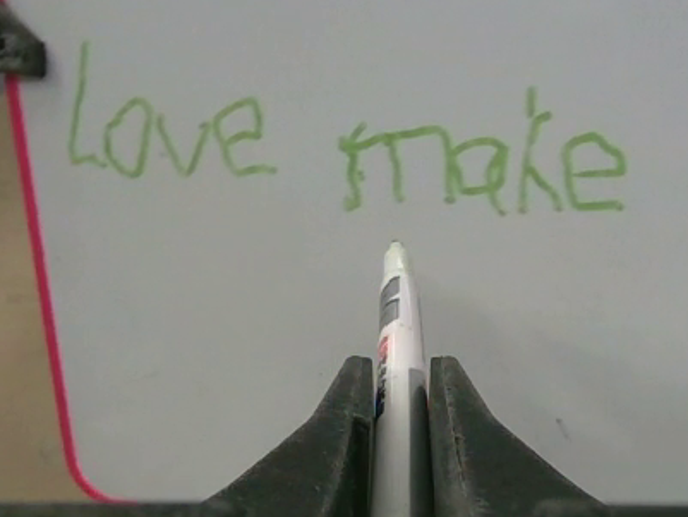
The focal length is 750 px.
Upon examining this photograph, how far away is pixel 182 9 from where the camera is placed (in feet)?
0.96

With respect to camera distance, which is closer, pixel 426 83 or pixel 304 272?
pixel 426 83

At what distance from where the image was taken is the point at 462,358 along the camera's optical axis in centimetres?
29.3

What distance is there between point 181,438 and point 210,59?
0.17m

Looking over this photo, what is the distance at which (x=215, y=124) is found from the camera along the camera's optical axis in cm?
29.9

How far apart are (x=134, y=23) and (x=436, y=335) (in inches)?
6.62

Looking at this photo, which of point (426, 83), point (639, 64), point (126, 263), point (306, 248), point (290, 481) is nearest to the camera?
point (290, 481)

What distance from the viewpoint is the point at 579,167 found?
0.26m

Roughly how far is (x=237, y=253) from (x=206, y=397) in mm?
69

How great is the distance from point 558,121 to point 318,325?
0.408 feet

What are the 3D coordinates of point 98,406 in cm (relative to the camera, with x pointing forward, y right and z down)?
(34.8, -11.2, 6.8)

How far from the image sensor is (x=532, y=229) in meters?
0.27

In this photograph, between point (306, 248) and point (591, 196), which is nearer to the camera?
point (591, 196)

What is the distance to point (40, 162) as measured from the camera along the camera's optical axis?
32.5 cm

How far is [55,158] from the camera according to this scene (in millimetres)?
323

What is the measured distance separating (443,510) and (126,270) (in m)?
0.26

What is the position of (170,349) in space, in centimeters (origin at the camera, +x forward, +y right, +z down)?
(33.1, -7.5, 4.0)

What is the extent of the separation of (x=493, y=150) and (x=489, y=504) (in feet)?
0.68

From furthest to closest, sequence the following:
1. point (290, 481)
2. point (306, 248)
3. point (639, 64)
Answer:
point (306, 248), point (639, 64), point (290, 481)

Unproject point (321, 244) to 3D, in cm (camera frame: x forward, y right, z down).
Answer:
(29.8, -0.8, -0.5)

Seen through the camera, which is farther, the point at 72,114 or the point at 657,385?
the point at 72,114

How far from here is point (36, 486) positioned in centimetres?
42.6

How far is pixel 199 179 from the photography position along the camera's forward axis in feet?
1.01
